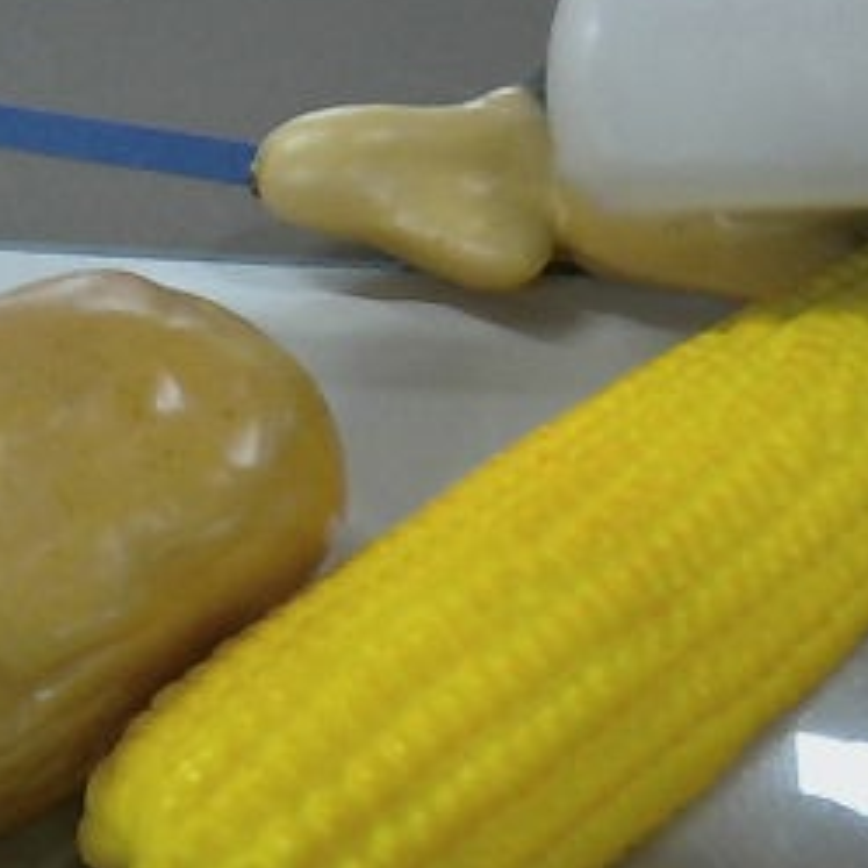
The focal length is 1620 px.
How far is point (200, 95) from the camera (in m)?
0.293
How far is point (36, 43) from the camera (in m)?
0.297
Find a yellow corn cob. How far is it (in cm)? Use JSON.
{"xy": [346, 813], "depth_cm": 17.4}
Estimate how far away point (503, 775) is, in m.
0.180
